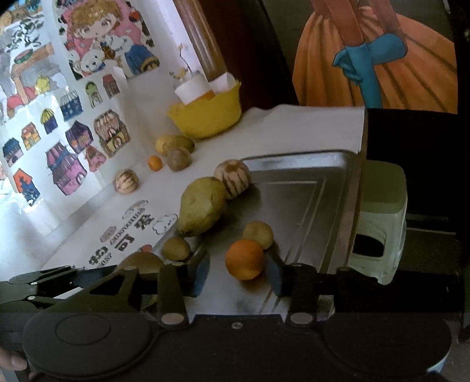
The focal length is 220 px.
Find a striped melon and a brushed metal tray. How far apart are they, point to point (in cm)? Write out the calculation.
Striped melon: at (232, 173), depth ≈ 27.0 cm
Brushed metal tray: at (296, 192), depth ≈ 25.0 cm
Difference across the image ≈ 7.9 cm
Depth difference = 27.0 - 25.0 = 2.0 cm
Total distance = sqrt(difference across the image^2 + depth difference^2) = sqrt(7.9^2 + 2.0^2) = 8.1 cm
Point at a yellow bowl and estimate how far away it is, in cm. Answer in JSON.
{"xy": [203, 118], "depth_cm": 46.9}
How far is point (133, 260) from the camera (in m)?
0.181
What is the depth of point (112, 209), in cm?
41.3
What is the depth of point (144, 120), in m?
0.511
